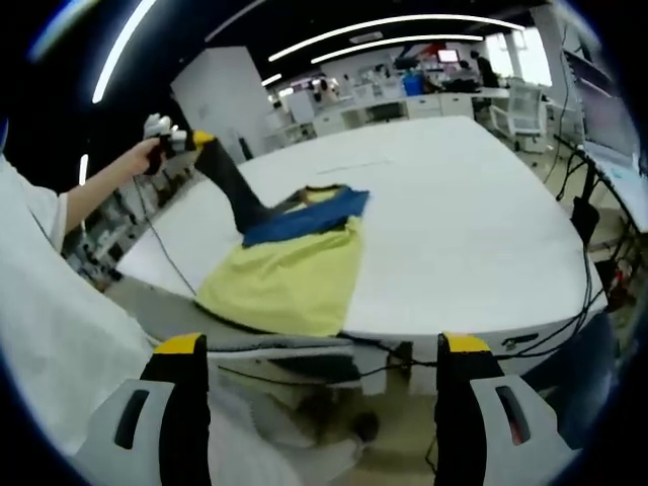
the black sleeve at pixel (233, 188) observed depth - 0.481 m
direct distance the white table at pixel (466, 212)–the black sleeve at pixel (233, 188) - 0.526 m
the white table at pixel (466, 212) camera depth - 0.363 m
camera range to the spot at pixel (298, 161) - 1.007 m
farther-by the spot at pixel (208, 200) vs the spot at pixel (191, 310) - 0.681 m
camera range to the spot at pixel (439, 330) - 0.231 m
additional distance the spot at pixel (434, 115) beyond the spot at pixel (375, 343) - 1.554 m
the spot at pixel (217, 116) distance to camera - 2.631 m
